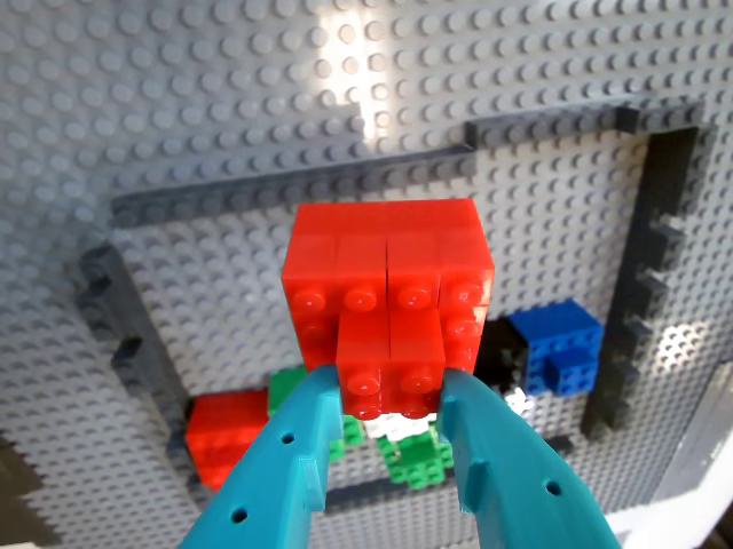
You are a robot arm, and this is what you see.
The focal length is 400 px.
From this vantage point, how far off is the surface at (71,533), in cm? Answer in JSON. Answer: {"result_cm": 19.6}
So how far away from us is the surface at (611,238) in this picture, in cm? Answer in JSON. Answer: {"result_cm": 16.2}
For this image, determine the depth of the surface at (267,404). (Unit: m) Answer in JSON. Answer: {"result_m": 0.157}
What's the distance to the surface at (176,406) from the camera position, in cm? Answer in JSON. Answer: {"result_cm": 15.1}
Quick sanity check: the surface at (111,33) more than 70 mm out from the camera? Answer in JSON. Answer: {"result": true}
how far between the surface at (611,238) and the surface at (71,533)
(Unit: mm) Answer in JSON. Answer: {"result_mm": 286}
